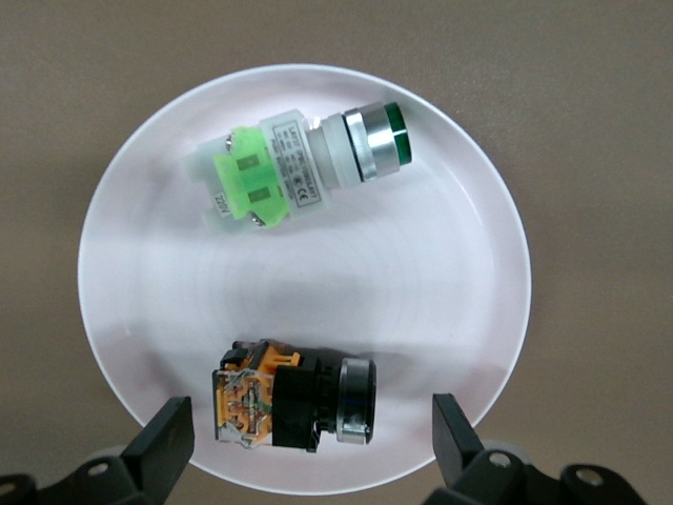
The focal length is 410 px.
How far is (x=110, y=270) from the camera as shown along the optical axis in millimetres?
172

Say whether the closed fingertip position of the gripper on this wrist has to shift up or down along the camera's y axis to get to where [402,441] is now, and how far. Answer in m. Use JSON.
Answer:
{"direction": "down", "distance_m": 0.027}

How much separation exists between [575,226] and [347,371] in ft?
0.38

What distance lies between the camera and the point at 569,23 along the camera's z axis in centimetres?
15.6

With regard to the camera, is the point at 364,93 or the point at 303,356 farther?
the point at 303,356

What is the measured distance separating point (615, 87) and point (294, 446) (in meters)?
0.20

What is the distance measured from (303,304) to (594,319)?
0.13 meters

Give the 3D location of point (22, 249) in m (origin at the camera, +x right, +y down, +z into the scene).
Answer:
(-0.143, -0.002, 0.182)

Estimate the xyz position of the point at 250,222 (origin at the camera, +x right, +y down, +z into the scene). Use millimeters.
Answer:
(-33, -12, 155)

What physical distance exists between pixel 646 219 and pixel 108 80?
233 millimetres

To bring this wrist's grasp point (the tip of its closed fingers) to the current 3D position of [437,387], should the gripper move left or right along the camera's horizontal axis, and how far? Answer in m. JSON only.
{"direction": "right", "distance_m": 0.057}

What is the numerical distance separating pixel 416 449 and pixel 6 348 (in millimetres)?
200

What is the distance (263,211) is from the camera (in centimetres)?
14.7

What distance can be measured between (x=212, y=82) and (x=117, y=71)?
5.1 cm

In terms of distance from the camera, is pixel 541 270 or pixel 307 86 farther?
pixel 541 270

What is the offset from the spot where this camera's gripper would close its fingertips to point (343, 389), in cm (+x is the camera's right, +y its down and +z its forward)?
(1.3, -0.4, 0.4)

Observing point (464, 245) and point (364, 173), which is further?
point (464, 245)

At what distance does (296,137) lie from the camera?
0.14 meters

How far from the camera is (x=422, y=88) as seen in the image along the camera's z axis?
163 mm

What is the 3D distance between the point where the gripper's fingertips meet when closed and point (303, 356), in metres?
0.03

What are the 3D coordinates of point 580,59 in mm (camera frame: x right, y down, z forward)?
(95, -77, 159)

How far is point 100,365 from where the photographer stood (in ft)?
0.56

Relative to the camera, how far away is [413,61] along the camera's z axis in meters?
0.16

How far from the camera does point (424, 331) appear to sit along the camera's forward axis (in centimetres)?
18.4

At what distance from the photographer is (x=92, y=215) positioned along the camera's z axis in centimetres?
15.8
